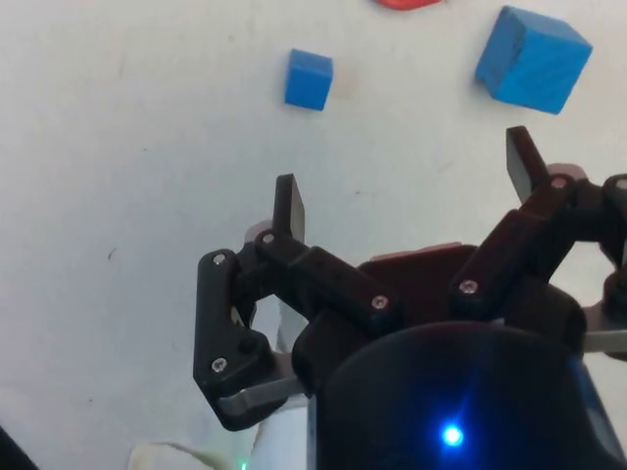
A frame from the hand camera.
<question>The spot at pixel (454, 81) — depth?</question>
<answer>around 44.2 centimetres</answer>
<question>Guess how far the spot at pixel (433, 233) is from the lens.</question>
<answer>around 52.7 centimetres</answer>
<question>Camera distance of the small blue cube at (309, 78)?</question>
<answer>around 40.7 centimetres</answer>
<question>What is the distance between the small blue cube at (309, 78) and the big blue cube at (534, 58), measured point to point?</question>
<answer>around 14.6 centimetres</answer>
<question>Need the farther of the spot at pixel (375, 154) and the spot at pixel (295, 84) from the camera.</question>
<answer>the spot at pixel (375, 154)</answer>
